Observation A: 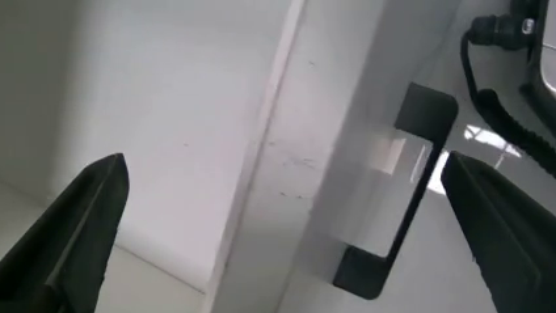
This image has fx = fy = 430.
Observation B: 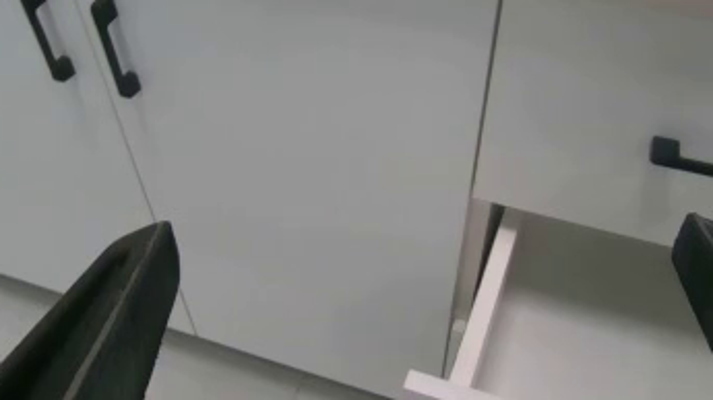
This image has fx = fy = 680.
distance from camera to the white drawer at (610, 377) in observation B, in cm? 69.7cm
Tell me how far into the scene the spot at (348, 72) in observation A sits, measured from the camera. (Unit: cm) 10.1cm
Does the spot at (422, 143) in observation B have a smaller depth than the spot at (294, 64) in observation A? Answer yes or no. no
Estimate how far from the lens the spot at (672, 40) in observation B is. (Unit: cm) 47.4cm
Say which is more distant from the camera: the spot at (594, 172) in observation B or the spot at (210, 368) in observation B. the spot at (210, 368) in observation B
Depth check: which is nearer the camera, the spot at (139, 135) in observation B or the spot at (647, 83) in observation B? the spot at (647, 83) in observation B
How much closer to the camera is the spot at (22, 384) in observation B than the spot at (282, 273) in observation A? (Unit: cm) 3.1cm
